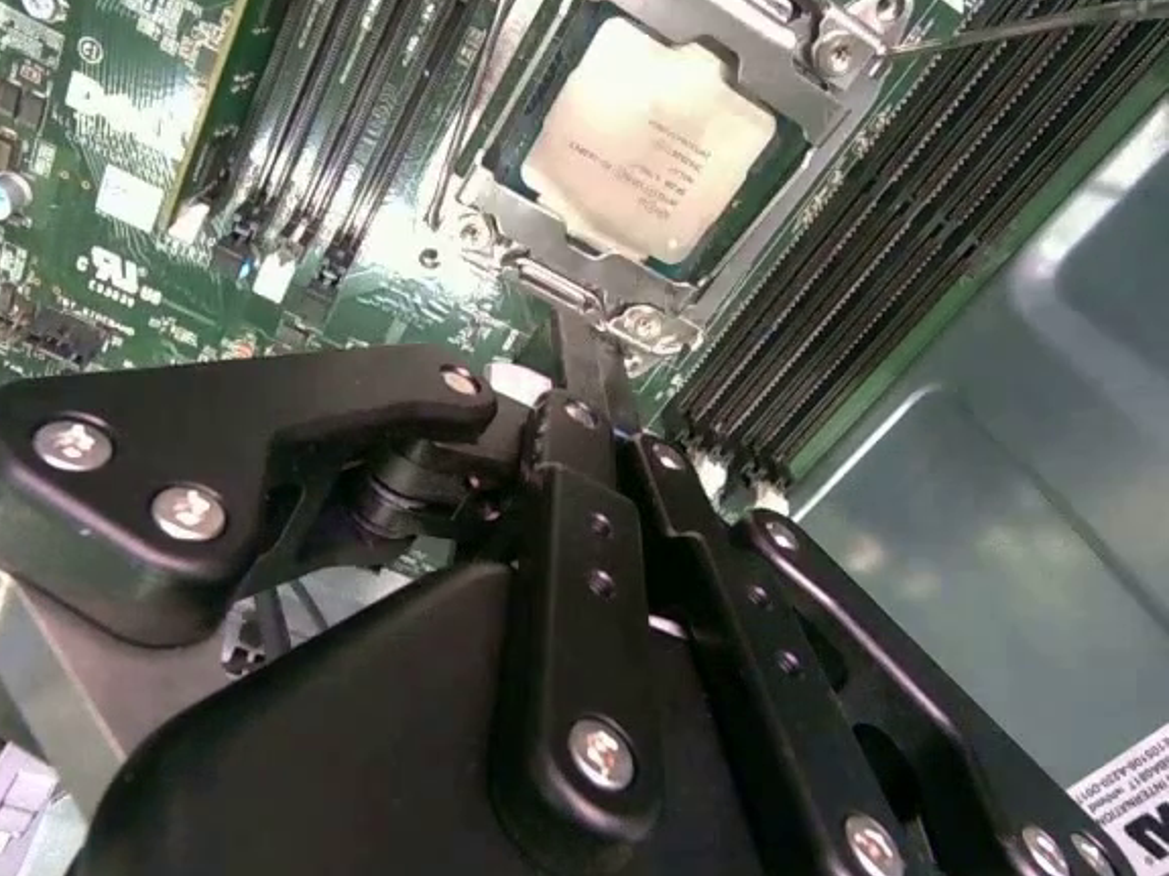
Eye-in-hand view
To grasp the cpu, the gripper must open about 4.3 centimeters.
